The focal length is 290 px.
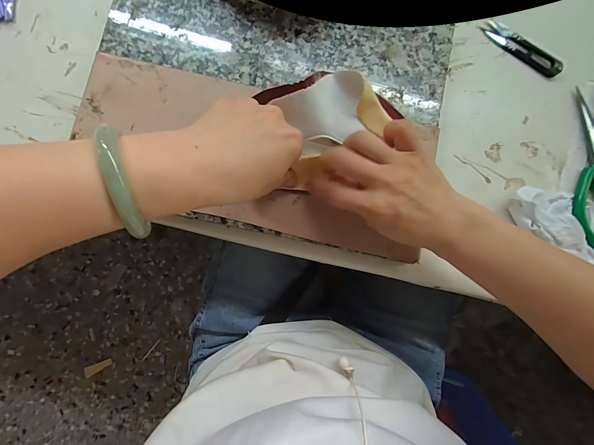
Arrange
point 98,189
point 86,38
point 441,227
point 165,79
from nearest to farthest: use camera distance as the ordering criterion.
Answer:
point 98,189
point 441,227
point 165,79
point 86,38

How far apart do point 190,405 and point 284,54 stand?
0.36 m

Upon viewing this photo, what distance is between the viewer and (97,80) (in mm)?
307

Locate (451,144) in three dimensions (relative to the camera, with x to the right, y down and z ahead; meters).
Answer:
(0.180, -0.091, 0.335)

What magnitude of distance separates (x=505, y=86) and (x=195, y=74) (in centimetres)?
36.0

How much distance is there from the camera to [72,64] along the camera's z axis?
1.102 feet

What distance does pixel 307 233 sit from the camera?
29.3cm

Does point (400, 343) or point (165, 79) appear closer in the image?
point (165, 79)

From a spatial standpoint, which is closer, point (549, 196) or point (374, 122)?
point (374, 122)

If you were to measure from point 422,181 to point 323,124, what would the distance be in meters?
0.10

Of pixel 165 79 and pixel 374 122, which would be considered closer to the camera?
pixel 374 122

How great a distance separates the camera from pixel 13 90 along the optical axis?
0.33 meters

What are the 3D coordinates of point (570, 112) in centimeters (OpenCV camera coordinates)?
(32.2, -13.0, 33.7)

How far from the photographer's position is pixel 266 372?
297 mm

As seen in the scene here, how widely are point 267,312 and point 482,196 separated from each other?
0.30 meters

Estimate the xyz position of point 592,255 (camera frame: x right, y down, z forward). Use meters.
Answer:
(0.321, 0.036, 0.311)

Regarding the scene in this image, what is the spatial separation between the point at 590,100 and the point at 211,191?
17.76 inches

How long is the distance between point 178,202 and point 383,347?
13.67 inches

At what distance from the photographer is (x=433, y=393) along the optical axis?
0.40 metres

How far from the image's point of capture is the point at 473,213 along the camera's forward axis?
235 mm

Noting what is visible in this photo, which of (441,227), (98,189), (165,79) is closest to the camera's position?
(98,189)

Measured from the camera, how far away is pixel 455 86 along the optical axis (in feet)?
1.12

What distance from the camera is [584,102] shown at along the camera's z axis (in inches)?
13.44
